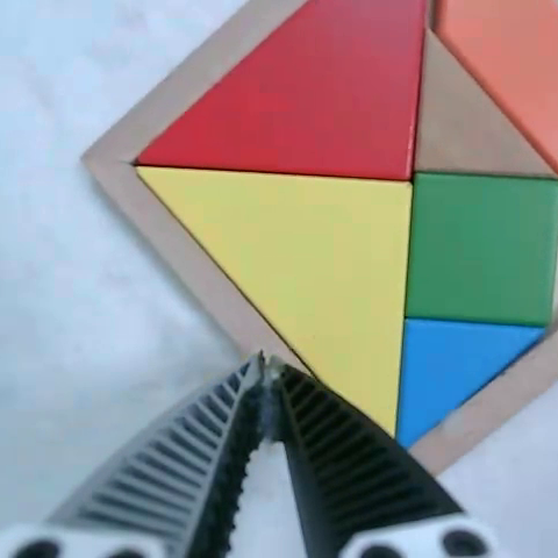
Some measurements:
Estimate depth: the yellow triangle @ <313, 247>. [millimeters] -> 121
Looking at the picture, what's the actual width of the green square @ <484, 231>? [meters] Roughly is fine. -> 0.03
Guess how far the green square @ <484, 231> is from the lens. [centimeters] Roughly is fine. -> 12
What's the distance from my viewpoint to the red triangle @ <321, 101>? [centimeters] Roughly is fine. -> 12
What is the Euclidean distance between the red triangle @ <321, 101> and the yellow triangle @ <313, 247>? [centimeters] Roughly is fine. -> 3
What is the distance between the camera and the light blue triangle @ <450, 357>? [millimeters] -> 120
